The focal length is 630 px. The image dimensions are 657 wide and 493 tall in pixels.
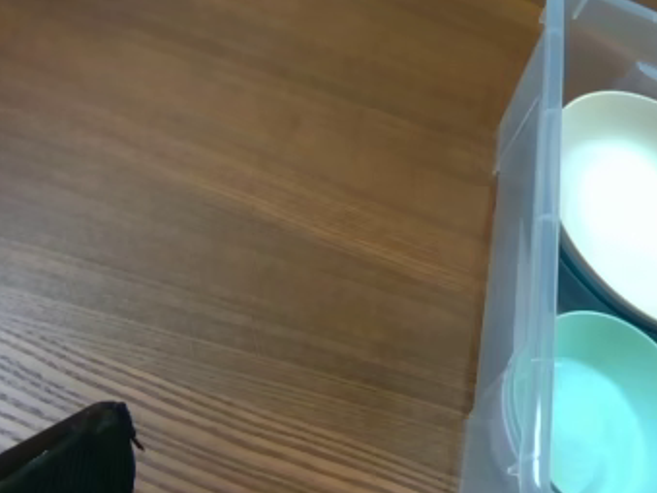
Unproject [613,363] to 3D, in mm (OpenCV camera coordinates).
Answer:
(178, 74, 374)

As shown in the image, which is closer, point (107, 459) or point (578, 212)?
point (107, 459)

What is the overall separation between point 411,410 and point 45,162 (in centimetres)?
27.6

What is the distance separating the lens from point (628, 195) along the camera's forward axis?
472 mm

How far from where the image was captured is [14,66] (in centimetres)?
46.2

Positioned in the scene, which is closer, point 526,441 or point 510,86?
point 526,441

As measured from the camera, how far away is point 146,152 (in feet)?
1.460

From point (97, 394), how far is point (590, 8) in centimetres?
41.0

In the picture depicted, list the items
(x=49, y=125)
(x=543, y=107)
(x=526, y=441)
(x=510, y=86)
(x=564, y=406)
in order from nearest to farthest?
1. (x=526, y=441)
2. (x=543, y=107)
3. (x=564, y=406)
4. (x=49, y=125)
5. (x=510, y=86)

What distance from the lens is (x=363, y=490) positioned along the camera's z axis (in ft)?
1.169

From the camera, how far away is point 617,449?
0.369 metres

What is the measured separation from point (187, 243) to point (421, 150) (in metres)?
0.193

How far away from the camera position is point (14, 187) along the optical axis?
0.415 m

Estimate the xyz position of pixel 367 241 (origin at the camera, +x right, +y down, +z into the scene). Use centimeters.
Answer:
(2.8, -0.4, 44.0)

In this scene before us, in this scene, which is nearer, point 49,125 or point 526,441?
point 526,441

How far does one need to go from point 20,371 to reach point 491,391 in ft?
0.848

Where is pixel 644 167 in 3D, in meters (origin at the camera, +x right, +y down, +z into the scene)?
(0.255, -0.063, 0.474)

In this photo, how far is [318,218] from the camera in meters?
0.444

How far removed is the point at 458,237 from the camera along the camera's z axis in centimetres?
45.7

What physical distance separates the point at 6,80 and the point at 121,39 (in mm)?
83

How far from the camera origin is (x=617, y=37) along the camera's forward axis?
17.57 inches

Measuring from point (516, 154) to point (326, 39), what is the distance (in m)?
0.202

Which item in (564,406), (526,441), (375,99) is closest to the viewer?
(526,441)
